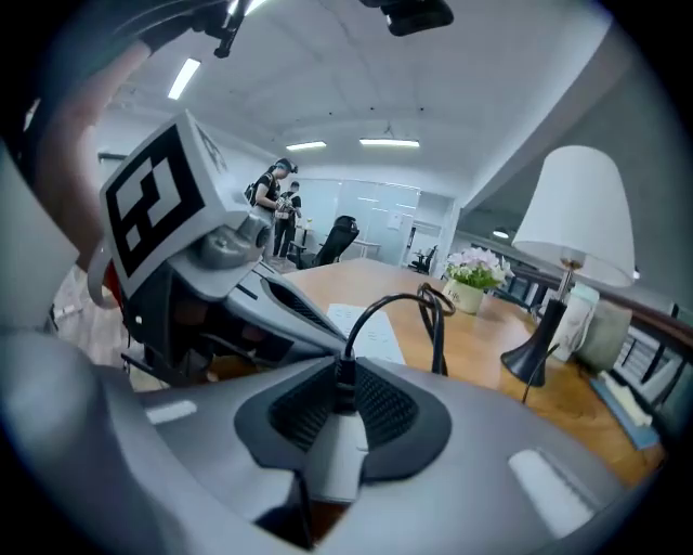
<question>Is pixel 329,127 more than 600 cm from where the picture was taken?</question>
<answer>No</answer>
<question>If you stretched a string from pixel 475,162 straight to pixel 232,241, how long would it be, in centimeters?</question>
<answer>Roughly 429.7 cm</answer>
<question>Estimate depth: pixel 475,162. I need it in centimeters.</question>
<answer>Roughly 244.0 cm</answer>
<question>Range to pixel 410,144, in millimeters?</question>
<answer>Roughly 2421 mm</answer>
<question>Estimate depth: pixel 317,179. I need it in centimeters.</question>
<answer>Roughly 440.4 cm</answer>
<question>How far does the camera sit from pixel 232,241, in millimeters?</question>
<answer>Roughly 87 mm</answer>
